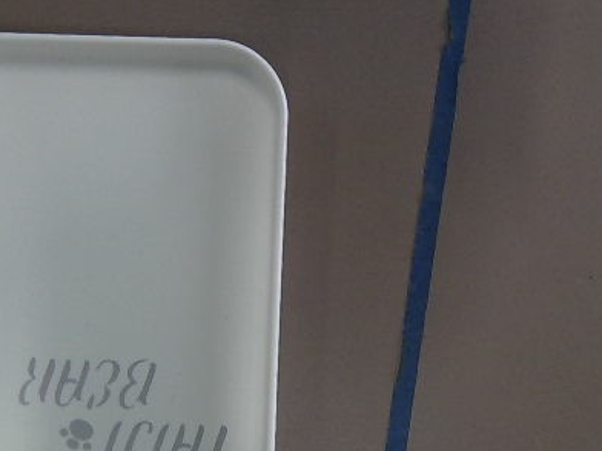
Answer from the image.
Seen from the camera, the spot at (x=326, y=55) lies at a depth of 13.2 in.
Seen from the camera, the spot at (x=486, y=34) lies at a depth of 13.3 in.
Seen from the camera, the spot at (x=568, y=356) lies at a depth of 13.4 in.
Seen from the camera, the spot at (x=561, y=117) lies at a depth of 13.3 in.
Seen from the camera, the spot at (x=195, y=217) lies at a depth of 13.2 in.
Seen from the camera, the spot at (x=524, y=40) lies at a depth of 13.3 in.
